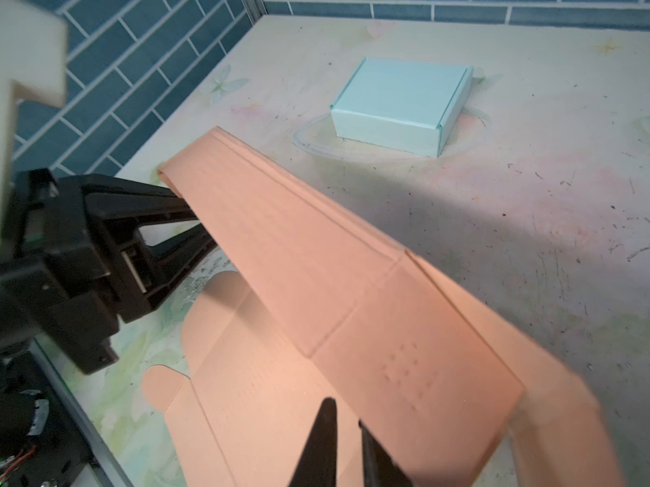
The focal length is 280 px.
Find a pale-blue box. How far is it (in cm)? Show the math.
Pixel: (399, 102)
Edges: (389, 147), (408, 61)
Apparent size = √((408 - 389)² + (147 - 61)²) = 88 px
Real size ≈ 11.2 cm
Depth = focal length · real size / apparent size = 280 · 11.2 / 88 = 35.6 cm
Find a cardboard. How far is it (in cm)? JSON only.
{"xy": [369, 349], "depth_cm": 7.4}
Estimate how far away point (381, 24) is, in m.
0.501
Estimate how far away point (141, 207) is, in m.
0.141
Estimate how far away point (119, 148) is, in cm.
55.2
